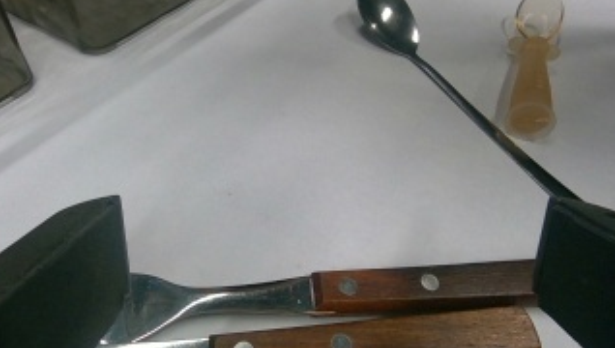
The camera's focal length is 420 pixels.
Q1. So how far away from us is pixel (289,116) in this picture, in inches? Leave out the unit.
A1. 7.6

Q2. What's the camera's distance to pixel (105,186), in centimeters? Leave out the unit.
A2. 15.5

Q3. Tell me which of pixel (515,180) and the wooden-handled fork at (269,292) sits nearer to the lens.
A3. wooden-handled fork at (269,292)

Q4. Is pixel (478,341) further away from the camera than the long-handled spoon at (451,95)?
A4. No.

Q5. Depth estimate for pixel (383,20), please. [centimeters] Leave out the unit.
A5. 23.4

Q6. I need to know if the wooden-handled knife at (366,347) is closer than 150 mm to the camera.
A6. Yes.

